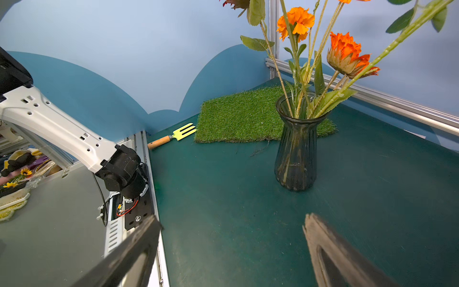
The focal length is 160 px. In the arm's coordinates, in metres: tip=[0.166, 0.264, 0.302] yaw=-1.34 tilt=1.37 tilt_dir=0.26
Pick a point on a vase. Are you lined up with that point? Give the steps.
Vase: pixel (295, 154)
Going straight down, the gripper lands: below the picture
Error right in the picture: about 0.123 m
Error up in the picture: about 0.216 m
Picture right, in the arm's axes = (cos(yaw), sin(yaw)) = (cos(-1.34), sin(-1.34)) = (0.229, -0.973)
Picture up, in the arm's axes = (-sin(yaw), cos(yaw)) = (0.973, 0.229)
Move = error right * picture right + error up * picture up = 0.123 * (0.229, -0.973) + 0.216 * (0.973, 0.229) = (0.238, -0.070) m
New position = tip + move = (0.166, 0.264) + (0.238, -0.070) = (0.404, 0.194) m
Length of the move = sqrt(0.238^2 + (-0.070)^2) = 0.248 m
Lined up (within 0.02 m)? 0.248 >= 0.02, so no
